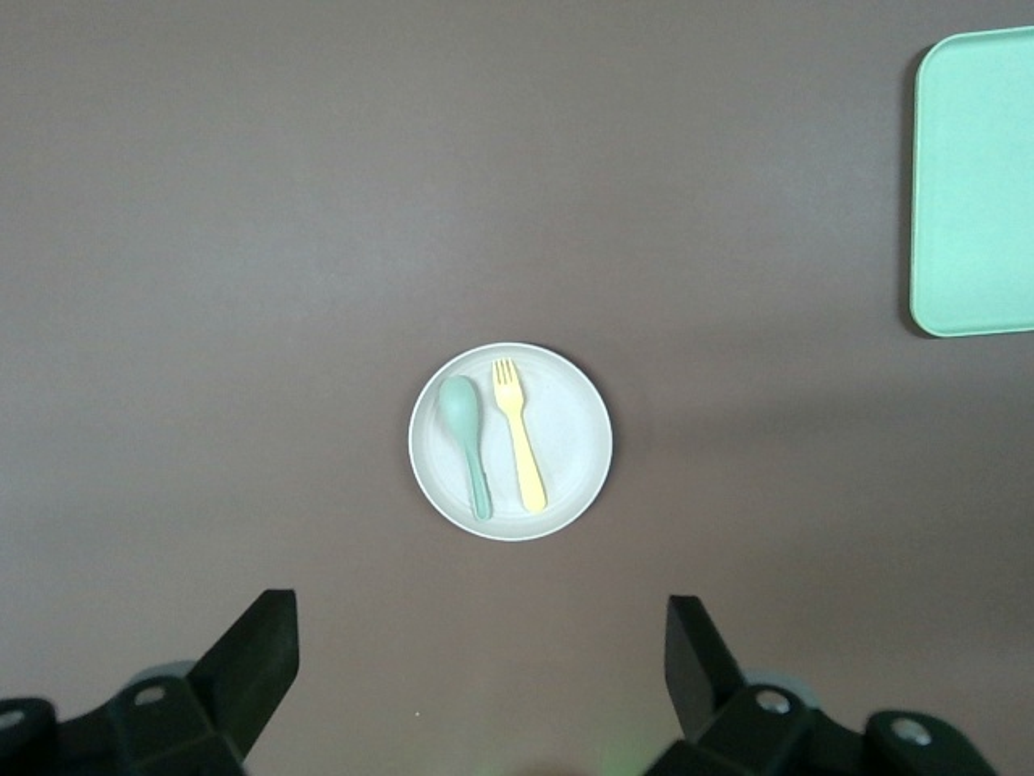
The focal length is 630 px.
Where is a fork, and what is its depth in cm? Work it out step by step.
Location: (504, 372)
Edges: (499, 359), (539, 511)
Size in the image = √((539 - 499)² + (511 - 359)²) = 157 px
Real size ≈ 16.0 cm
Depth = focal length × real size / size in the image = 630 × 16.0 / 157 = 64.2 cm
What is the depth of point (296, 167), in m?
0.597
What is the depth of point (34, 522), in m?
0.673
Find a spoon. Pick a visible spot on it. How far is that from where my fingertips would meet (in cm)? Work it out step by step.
Where the fingertips would meet: pixel (482, 631), depth ≈ 16.4 cm
Spoon: pixel (458, 396), depth ≈ 61.1 cm
Forward = object depth - fingertip depth = 61.1 - 16.4 = 44.7 cm
Right of the fingertips ≈ -5.2 cm
Down from the fingertips ≈ -6.0 cm
Distance = √(forward² + right² + down²) = √(44.7² + (-5.2)² + (-6.0)²) = 45.4 cm
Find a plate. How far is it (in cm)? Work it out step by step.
Location: (566, 411)
Edges: (409, 442), (611, 442)
Size in the image = 611 - 409 = 202 px
Real size ≈ 20.1 cm
Depth = focal length × real size / size in the image = 630 × 20.1 / 202 = 62.7 cm
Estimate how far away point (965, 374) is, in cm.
60.4
